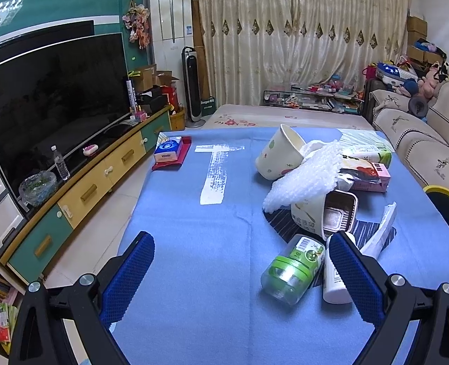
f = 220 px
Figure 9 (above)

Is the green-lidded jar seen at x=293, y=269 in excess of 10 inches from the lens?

no

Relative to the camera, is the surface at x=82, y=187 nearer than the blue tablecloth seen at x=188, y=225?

no

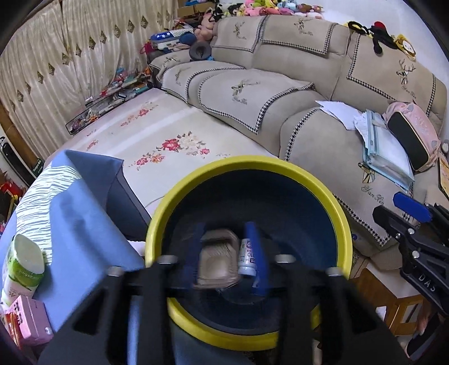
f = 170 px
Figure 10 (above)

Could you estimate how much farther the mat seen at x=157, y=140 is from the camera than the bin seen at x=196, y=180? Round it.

35 inches

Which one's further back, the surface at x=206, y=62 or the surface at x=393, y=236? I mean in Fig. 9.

the surface at x=206, y=62

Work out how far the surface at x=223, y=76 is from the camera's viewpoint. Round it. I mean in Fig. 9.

107 inches

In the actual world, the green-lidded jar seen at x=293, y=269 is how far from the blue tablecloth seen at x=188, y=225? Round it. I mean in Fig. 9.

7 inches

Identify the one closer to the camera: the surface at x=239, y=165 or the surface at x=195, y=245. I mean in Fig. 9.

the surface at x=195, y=245

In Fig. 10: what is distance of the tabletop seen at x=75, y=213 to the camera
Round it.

6 inches

